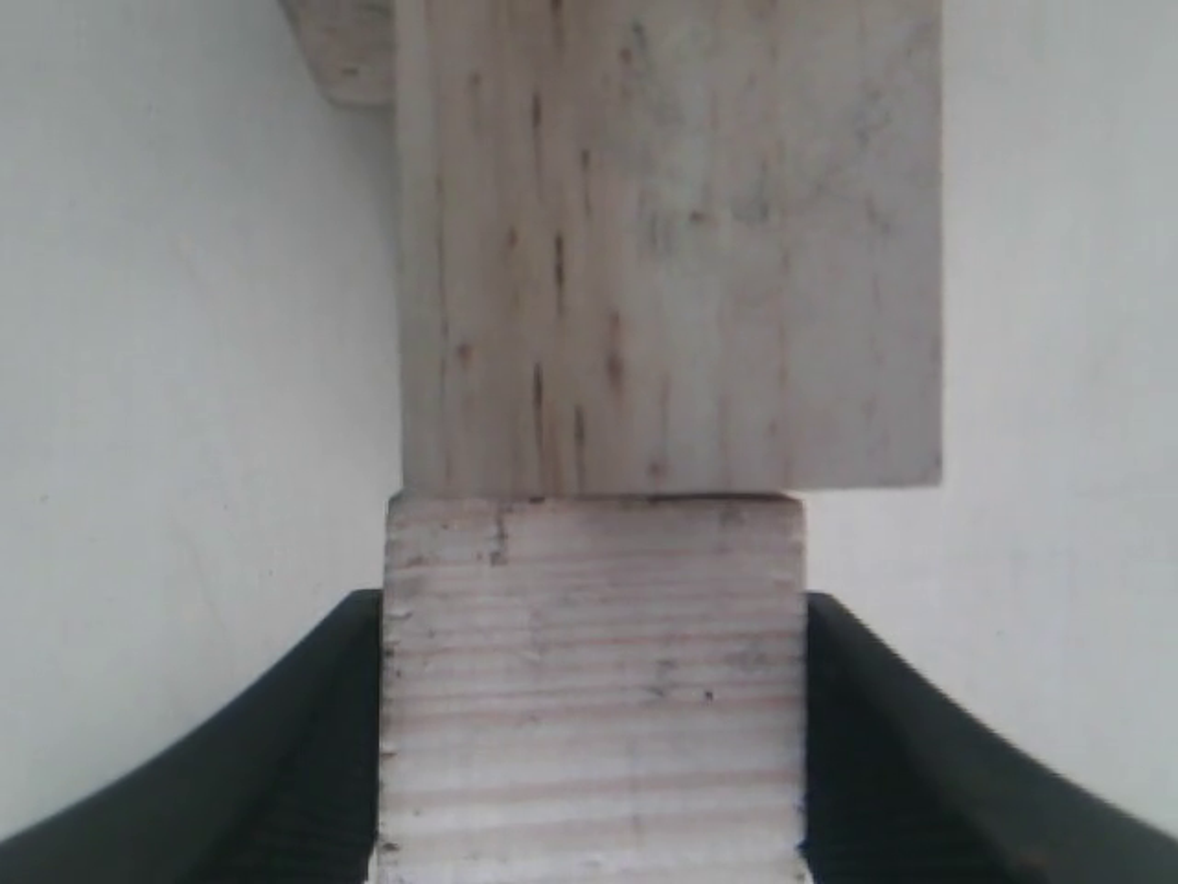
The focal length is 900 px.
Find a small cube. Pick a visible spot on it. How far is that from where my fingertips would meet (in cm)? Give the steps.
Where the fingertips would meet: pixel (582, 647), depth ≈ 12.0 cm
Small cube: pixel (591, 756), depth ≈ 9.0 cm
Forward = object depth - fingertip depth = 9.0 - 12.0 = -3.0 cm
Right of the fingertips ≈ 0.1 cm
Down from the fingertips ≈ 0.3 cm
Straight-line distance = sqrt(forward^2 + right^2 + down^2) = sqrt((-3.0)^2 + 0.1^2 + 0.3^2) = 3.0 cm
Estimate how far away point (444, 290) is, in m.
0.085
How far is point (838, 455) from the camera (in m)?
0.086
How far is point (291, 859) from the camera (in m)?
0.079
